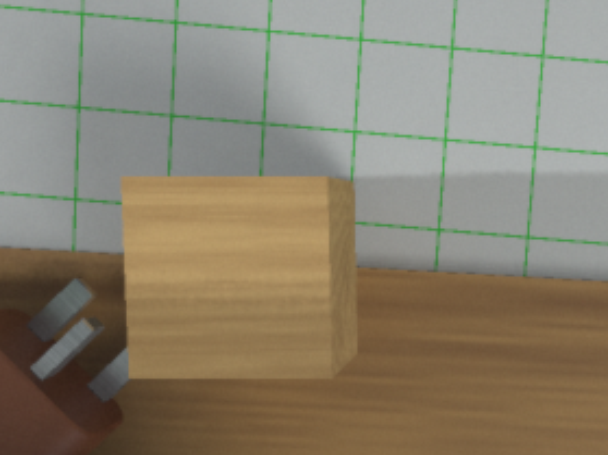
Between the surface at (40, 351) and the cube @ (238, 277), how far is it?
0.071 meters

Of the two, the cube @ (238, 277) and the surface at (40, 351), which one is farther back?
The surface at (40, 351)

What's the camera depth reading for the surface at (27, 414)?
0.291 meters

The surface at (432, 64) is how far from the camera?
0.307 meters

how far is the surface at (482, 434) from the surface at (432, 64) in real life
0.102 meters

